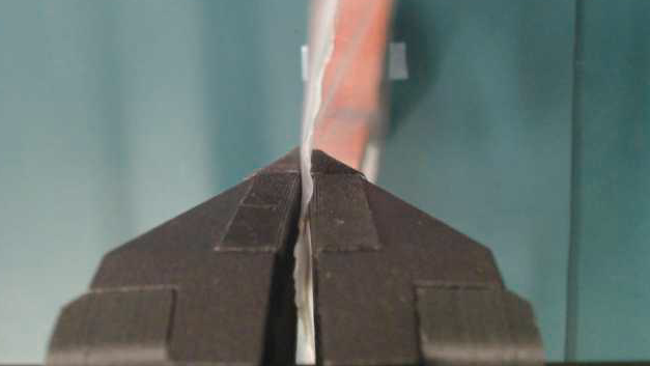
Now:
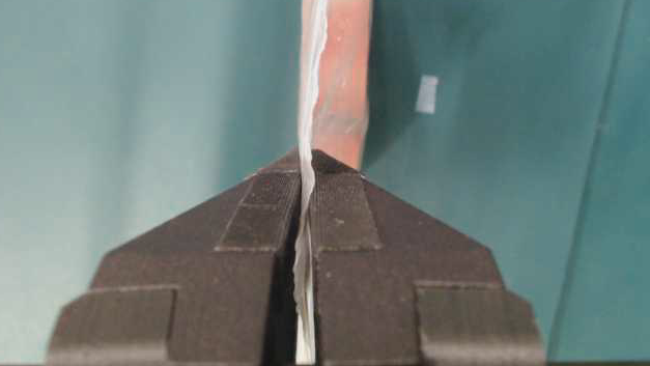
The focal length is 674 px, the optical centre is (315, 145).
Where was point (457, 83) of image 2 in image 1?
[425, 45]
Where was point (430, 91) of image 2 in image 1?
[400, 58]
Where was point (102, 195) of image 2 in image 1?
[104, 211]
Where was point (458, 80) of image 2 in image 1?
[426, 42]
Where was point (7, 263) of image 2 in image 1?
[29, 289]
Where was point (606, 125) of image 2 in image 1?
[585, 62]
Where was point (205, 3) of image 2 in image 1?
[168, 10]
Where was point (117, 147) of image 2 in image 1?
[111, 162]
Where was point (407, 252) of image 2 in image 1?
on the gripper
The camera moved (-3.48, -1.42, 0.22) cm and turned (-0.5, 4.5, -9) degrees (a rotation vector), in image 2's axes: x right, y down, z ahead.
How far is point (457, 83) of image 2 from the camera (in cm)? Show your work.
Match in image 1: (425, 45)
Lens distortion: small
Corrected for the turn = (425, 45) rotated by (0.5, -4.5, 9) degrees = (386, 54)
Shift in x = 386 − 457 = -71 px
Pixels from centre = 386 − 315 = 71 px
Depth = (focal length × move right − pixels from centre × move ahead) ÷ shift = (674 × (-3.48) − 71 × 0.22) ÷ (-71) = (-2345.52 − 15.62) ÷ (-71) = -2361.14 ÷ (-71) = 33.3 cm
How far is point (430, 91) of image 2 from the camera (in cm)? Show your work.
Match in image 1: (400, 58)
Lens distortion: small
Corrected for the turn = (400, 58) rotated by (0.5, -4.5, 9) degrees = (360, 63)
Shift in x = 360 − 430 = -70 px
Pixels from centre = 360 − 315 = 45 px
Depth = (focal length × move right − pixels from centre × move ahead) ÷ shift = (674 × (-3.48) − 45 × 0.22) ÷ (-70) = (-2345.52 − 9.9) ÷ (-70) = -2355.42 ÷ (-70) = 33.6 cm
